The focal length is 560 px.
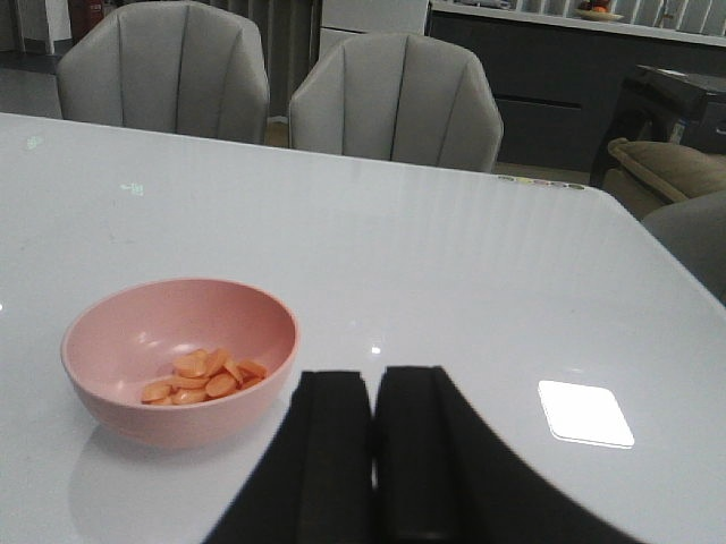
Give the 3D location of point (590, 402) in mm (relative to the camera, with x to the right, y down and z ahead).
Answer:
(170, 106, 416)

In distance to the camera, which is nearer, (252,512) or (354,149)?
(252,512)

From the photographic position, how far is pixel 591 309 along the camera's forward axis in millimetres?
543

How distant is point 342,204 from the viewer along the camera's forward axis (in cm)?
71.6

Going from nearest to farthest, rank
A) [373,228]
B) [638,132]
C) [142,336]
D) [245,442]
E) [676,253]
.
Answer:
[245,442]
[142,336]
[373,228]
[676,253]
[638,132]

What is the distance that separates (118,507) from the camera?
0.964 ft

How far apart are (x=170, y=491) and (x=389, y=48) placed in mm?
1183

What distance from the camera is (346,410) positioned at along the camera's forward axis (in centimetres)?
10.6

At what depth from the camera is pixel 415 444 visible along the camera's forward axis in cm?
9.7

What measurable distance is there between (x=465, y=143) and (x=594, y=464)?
3.189 feet

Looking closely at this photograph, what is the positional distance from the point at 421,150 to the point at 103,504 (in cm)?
112.3

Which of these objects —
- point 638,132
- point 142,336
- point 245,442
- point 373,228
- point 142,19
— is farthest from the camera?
point 638,132

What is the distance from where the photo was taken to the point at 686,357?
489mm

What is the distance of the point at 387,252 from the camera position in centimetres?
60.5

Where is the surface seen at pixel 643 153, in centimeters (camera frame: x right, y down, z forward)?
(76.6, -28.4, 152.0)

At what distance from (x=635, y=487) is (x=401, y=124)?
3.546ft

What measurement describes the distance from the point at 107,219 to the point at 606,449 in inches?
20.38

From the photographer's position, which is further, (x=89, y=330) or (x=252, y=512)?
(x=89, y=330)

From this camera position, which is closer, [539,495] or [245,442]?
[539,495]

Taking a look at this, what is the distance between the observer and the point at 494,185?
850 millimetres

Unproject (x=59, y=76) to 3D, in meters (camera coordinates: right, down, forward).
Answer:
(-0.665, -0.404, 1.249)

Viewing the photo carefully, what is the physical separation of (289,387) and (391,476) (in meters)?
0.312

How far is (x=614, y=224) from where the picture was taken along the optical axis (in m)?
0.762
